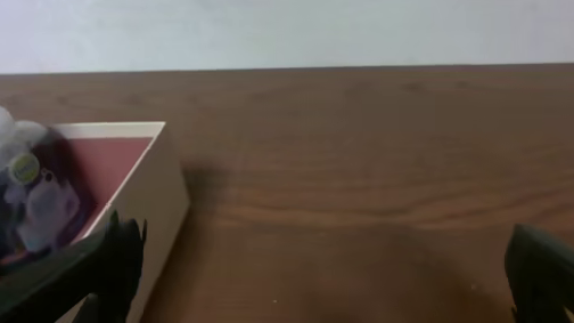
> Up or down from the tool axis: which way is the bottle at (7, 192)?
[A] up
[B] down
B
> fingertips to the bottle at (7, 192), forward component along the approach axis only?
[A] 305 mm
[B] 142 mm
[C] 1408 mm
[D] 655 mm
B
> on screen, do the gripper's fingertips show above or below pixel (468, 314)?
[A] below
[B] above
B
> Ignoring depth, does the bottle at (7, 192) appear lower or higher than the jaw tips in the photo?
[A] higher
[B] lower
A
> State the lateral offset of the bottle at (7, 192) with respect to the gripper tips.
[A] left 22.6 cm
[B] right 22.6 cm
A
